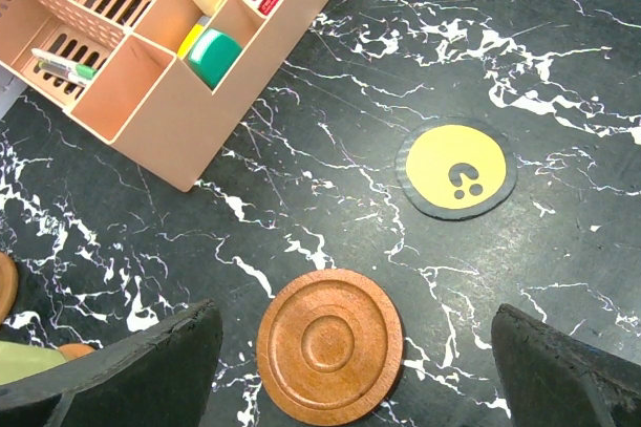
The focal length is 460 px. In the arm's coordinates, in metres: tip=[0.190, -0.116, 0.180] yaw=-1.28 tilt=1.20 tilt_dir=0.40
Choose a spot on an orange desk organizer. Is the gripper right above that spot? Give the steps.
Orange desk organizer: at (146, 105)
Where the gripper would land: (426, 356)
Gap right in the image ≈ -0.190 m
Gap up in the image ≈ 0.179 m
Image right, in the arm's axes = (cos(yaw), sin(yaw)) = (cos(-1.28), sin(-1.28)) = (0.287, -0.958)
Image up, in the arm's axes = (-sin(yaw), cos(yaw)) = (0.958, 0.287)
Move = gap right × image right + gap up × image up = -0.190 × (0.287, -0.958) + 0.179 × (0.958, 0.287) = (0.117, 0.233) m
Target = tip + move = (0.190, -0.116) + (0.117, 0.233) = (0.307, 0.117) m
Length of the move = √(0.117² + 0.233²) = 0.261 m
Lined up (within 0.02 m)? 0.261 ≥ 0.02, so no
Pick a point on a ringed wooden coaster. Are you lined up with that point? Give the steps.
Ringed wooden coaster: at (328, 341)
Where the gripper would land: (426, 356)
Gap right in the image ≈ -0.069 m
Gap up in the image ≈ 0.011 m
Image right, in the arm's axes = (cos(yaw), sin(yaw)) = (cos(-1.28), sin(-1.28)) = (0.287, -0.958)
Image up, in the arm's axes = (-sin(yaw), cos(yaw)) = (0.958, 0.287)
Move = gap right × image right + gap up × image up = -0.069 × (0.287, -0.958) + 0.011 × (0.958, 0.287) = (-0.009, 0.069) m
Target = tip + move = (0.190, -0.116) + (-0.009, 0.069) = (0.181, -0.047) m
Length of the move = √((-0.009)² + 0.069²) = 0.070 m
Lined up (within 0.02 m)? 0.070 ≥ 0.02, so no
